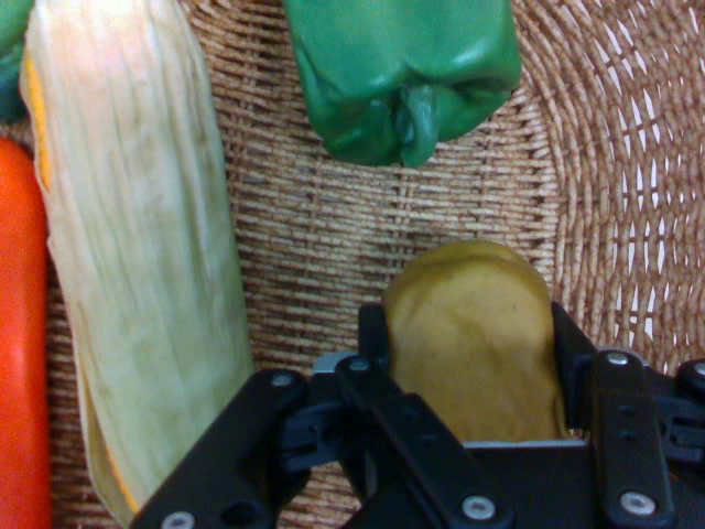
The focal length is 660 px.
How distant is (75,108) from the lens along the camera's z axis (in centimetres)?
18.3

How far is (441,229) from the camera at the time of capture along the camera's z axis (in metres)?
0.231

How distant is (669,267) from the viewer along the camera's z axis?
199 millimetres

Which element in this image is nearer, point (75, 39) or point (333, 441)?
point (333, 441)

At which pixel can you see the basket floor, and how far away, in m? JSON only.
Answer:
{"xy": [331, 219], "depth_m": 0.232}

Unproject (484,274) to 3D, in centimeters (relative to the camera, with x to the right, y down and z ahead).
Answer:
(3.4, 0.3, 17.4)

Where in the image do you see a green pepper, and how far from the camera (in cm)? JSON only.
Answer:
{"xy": [403, 66], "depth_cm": 17.4}

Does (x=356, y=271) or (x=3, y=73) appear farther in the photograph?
(x=356, y=271)

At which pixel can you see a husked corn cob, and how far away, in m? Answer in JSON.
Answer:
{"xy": [132, 243], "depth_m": 0.183}

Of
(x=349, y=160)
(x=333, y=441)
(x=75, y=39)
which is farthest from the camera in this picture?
(x=349, y=160)

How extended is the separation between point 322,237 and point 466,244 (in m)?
0.059

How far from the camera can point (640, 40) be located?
0.204 meters

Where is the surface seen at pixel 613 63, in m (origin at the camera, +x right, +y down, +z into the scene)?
(0.083, -0.064, 0.215)

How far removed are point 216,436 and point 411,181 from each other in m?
0.134

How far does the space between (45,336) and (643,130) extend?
0.196 m

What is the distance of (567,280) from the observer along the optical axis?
22.5 cm

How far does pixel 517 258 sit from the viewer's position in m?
0.187

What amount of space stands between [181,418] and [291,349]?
5.5cm

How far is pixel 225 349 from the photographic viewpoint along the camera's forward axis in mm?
188

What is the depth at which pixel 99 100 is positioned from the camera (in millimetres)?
183
